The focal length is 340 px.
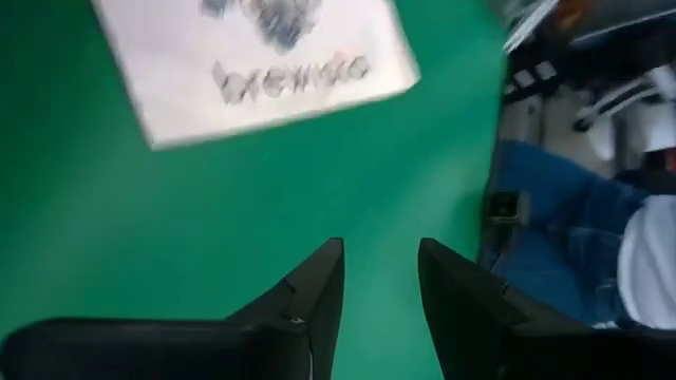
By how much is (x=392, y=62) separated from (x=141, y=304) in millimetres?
357

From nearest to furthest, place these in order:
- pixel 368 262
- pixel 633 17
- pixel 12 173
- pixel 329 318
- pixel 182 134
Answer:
pixel 329 318
pixel 12 173
pixel 182 134
pixel 368 262
pixel 633 17

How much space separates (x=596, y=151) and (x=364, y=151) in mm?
3395

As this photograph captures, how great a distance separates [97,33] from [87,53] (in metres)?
0.02

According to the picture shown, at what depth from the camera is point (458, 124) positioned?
479 mm

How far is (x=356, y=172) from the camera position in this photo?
14.11 inches

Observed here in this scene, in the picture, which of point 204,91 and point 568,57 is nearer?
point 204,91

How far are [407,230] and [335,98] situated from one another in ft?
0.55

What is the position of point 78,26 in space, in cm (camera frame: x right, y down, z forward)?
(-18.0, -11.5, 23.2)

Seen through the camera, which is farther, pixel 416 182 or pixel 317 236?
pixel 416 182

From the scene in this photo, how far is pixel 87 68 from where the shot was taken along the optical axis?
0.23m

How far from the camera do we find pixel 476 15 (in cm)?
55.0

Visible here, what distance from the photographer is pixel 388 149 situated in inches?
15.37

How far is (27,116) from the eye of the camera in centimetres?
21.0

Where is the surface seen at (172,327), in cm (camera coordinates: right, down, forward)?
(-1.7, 1.4, 3.5)

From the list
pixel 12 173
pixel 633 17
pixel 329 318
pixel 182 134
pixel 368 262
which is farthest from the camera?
pixel 633 17

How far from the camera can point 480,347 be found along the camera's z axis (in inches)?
2.59

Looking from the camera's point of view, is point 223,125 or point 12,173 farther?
point 223,125

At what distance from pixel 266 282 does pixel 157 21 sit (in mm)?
223

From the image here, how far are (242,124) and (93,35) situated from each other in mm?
116

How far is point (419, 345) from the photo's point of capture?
1.244ft

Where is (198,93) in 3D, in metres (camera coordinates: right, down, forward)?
(-0.114, -0.080, 0.272)

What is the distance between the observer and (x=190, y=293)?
25.0cm
